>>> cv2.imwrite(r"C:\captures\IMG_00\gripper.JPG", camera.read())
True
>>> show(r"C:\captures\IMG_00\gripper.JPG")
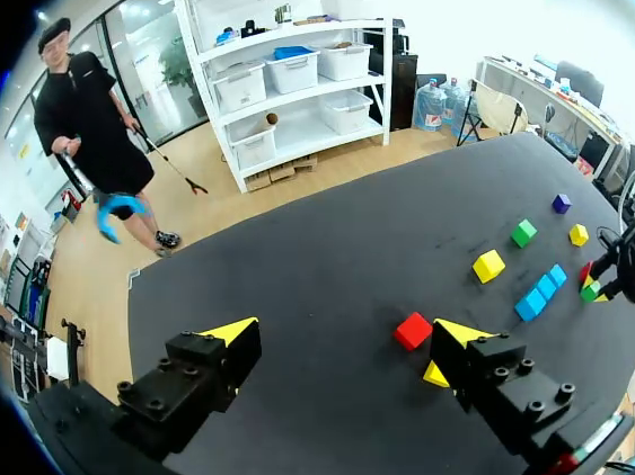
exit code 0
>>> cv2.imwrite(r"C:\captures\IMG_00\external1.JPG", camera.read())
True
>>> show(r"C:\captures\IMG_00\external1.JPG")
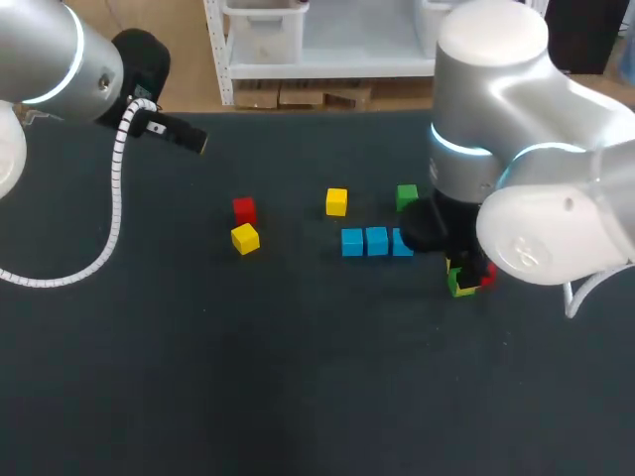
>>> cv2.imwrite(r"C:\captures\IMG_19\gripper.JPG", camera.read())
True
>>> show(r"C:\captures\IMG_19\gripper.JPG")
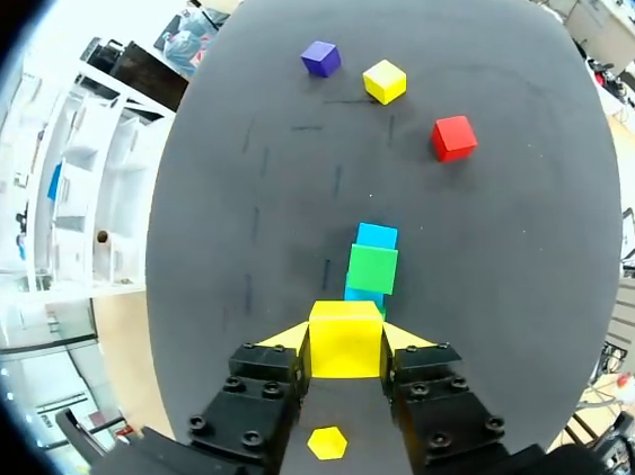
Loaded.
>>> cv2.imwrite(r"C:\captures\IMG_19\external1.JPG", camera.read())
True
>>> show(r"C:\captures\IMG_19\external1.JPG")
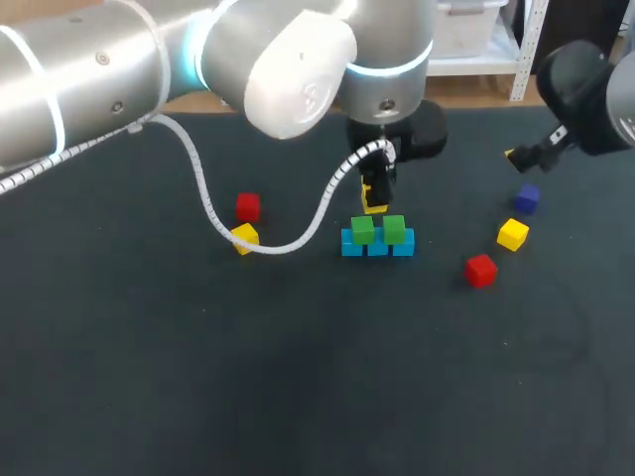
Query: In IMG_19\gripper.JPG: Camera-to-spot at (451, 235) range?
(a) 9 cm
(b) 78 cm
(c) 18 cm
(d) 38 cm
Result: (c) 18 cm
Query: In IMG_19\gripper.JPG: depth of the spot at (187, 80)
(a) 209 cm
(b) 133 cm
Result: (b) 133 cm
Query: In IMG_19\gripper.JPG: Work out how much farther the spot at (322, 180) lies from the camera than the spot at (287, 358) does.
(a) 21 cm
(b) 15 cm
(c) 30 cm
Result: (b) 15 cm
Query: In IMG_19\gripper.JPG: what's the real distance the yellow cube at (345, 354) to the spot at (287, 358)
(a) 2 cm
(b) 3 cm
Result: (b) 3 cm
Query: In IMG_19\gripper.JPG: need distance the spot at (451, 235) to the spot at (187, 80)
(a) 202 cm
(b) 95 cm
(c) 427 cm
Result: (a) 202 cm
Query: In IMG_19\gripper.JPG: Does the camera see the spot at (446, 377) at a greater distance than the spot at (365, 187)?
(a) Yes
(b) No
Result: (b) No
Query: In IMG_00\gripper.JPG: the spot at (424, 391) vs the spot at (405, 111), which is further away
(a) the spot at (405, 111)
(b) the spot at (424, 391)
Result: (a) the spot at (405, 111)
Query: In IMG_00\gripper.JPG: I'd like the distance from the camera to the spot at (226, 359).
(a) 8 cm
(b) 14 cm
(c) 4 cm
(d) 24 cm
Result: (a) 8 cm
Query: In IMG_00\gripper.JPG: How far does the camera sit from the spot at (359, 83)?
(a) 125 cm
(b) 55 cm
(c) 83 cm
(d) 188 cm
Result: (a) 125 cm
